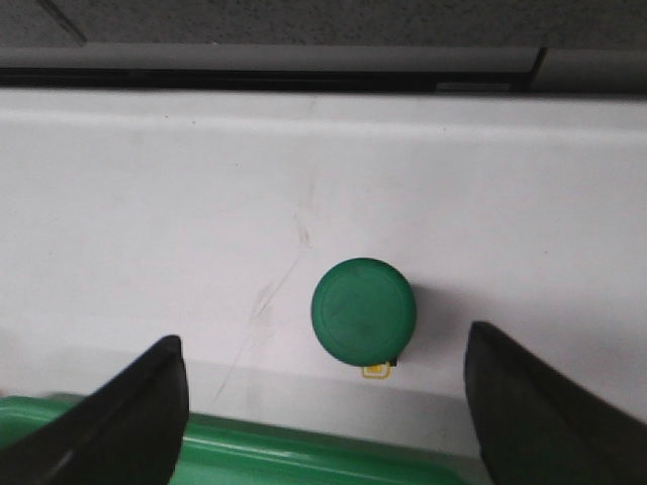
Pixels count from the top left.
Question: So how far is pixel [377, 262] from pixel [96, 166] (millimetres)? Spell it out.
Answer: two hundred one millimetres

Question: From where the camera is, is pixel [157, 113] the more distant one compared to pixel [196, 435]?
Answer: yes

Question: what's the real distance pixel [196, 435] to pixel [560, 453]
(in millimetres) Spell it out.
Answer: one hundred eighty-two millimetres

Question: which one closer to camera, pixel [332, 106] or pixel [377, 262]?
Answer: pixel [377, 262]

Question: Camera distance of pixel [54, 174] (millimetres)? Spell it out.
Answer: three hundred three millimetres

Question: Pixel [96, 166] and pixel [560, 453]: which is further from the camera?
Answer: pixel [96, 166]

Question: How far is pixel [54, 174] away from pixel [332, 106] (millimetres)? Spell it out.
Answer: one hundred seventy-two millimetres

